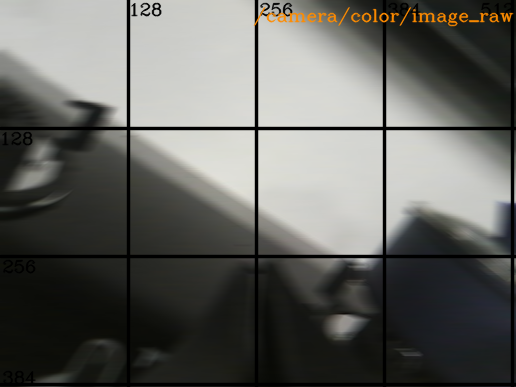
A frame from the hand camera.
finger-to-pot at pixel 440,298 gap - 9.1 inches
